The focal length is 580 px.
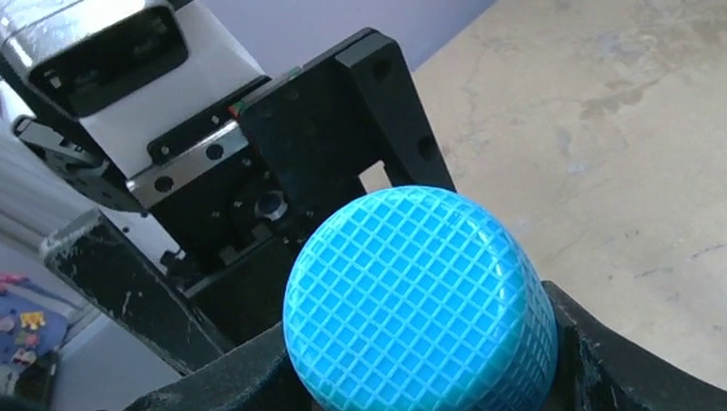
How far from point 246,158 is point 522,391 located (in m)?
0.161

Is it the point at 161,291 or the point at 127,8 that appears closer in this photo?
the point at 127,8

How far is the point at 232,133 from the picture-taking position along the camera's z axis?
214 millimetres

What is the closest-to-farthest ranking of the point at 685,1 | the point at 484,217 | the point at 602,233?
the point at 484,217
the point at 602,233
the point at 685,1

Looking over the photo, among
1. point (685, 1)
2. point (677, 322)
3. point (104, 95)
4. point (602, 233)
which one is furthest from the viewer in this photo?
point (685, 1)

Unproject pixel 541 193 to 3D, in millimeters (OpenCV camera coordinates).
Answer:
(156, -11, 493)

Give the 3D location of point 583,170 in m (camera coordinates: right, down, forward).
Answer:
(0.188, -0.030, 0.475)

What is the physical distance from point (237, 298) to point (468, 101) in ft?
1.531

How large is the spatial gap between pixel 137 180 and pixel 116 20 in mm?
61

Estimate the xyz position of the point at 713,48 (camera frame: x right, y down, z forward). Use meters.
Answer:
(0.298, -0.135, 0.460)

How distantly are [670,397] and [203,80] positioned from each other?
6.98 inches

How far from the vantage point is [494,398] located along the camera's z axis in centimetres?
7.5

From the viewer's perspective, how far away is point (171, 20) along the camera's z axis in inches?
6.98

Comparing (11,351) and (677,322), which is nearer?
(677,322)

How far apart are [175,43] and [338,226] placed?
127 mm

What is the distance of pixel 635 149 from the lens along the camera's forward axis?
0.452 metres

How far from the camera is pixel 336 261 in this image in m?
0.086

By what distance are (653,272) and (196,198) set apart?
0.312 meters

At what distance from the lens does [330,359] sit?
83mm

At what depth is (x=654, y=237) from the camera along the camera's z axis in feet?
1.298

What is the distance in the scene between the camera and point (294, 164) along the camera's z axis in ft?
0.711

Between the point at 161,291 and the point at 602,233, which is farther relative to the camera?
the point at 602,233

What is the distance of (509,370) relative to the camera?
0.245 feet
